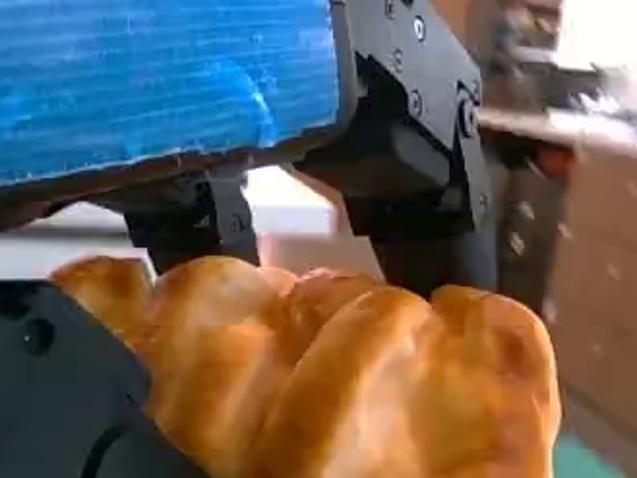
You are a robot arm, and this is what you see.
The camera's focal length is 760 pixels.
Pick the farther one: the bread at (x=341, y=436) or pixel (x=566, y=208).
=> pixel (x=566, y=208)
